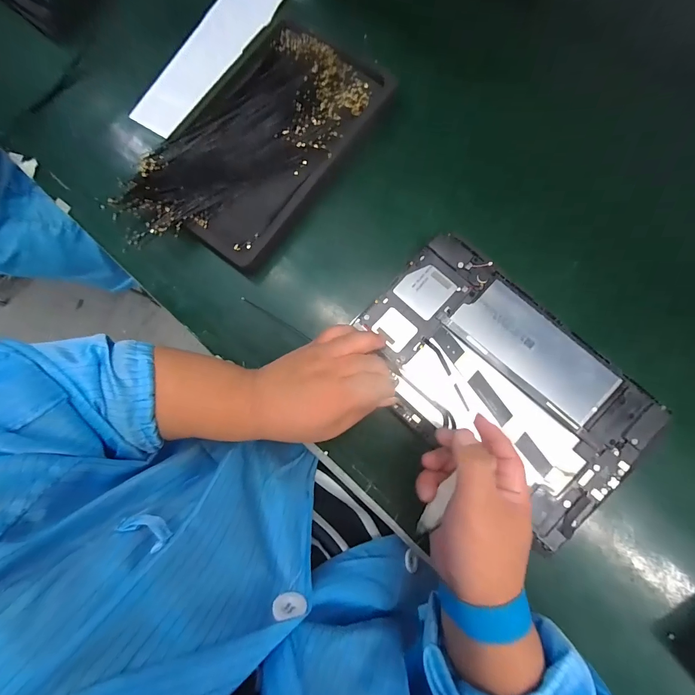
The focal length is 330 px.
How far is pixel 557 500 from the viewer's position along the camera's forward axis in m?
0.264

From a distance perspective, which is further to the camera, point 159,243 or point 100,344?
point 159,243

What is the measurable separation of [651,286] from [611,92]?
1.022 feet

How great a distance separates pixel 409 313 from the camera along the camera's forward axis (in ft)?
0.974

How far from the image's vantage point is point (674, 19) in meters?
0.448

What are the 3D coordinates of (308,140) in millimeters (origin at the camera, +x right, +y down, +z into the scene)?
(-39, -207, 335)

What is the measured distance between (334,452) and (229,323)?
0.531ft

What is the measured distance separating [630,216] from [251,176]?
54.5cm

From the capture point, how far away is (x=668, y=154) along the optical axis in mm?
466

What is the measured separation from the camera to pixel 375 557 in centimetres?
28.2

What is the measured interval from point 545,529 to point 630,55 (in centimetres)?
66.7

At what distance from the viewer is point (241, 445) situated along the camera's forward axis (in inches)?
12.27

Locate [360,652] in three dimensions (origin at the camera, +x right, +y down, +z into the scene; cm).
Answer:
(0.8, 18.4, 20.2)

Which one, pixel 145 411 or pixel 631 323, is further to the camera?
pixel 631 323

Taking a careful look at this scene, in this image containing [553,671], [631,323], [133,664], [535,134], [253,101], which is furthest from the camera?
[535,134]

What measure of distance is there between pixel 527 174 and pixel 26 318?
1.575 meters

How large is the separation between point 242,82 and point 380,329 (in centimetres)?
29.9

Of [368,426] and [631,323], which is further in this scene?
[631,323]

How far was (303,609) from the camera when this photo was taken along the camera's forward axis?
0.197 meters

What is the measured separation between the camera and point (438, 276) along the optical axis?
299 mm

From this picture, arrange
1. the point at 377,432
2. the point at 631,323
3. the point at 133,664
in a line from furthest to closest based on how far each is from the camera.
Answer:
the point at 631,323 > the point at 377,432 > the point at 133,664

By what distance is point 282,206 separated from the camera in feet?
1.085

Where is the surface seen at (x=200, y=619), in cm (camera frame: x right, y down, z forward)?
(-7.3, 13.5, 16.6)
